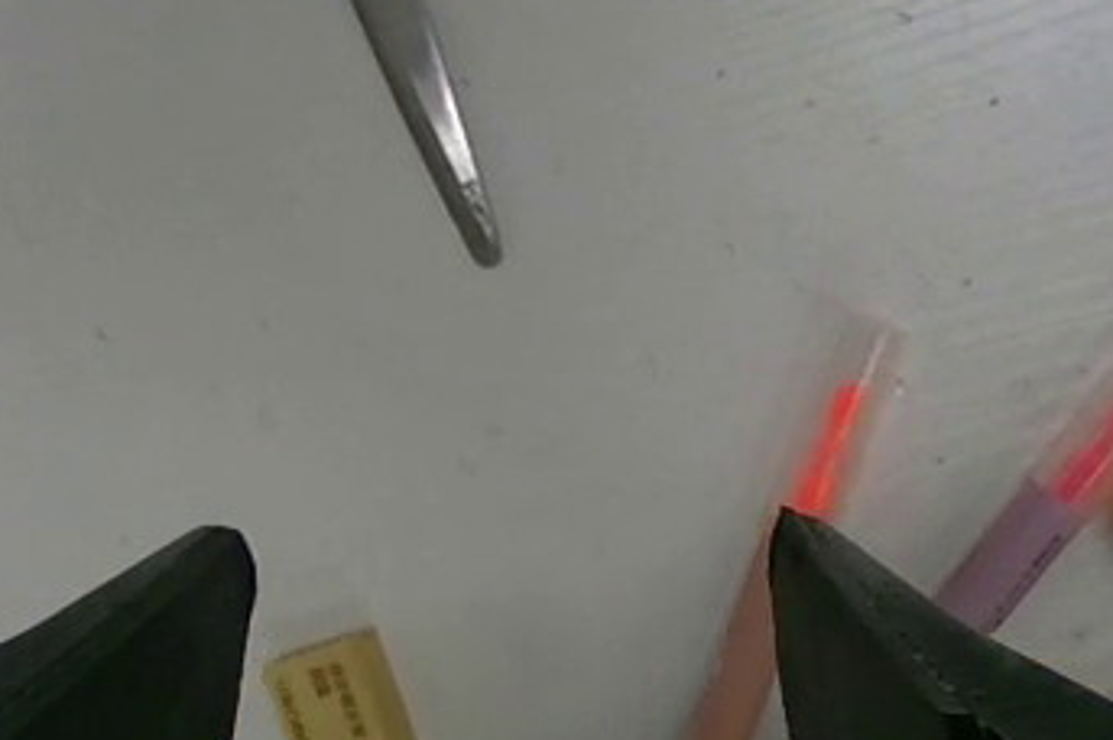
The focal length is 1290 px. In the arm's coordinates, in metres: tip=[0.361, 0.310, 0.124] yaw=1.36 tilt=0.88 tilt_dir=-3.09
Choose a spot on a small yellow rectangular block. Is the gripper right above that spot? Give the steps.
Small yellow rectangular block: pixel (335, 689)
Going straight down, the gripper lands at: (682, 467)
Error right in the picture ~ -0.067 m
Error up in the picture ~ -0.044 m
Picture right, in the arm's axes = (cos(yaw), sin(yaw)) = (cos(1.36), sin(1.36)) = (0.209, 0.978)
Picture up, in the arm's axes = (-sin(yaw), cos(yaw)) = (-0.978, 0.209)
Move = error right * picture right + error up * picture up = -0.067 * (0.209, 0.978) + (-0.044) * (-0.978, 0.209) = (0.029, -0.075) m
New position = tip + move = (0.361, 0.310) + (0.029, -0.075) = (0.390, 0.235) m
Length of the move = sqrt(0.029**2 + (-0.075)**2) = 0.080 m
Lined up (within 0.02 m)? 0.080 >= 0.02, so no
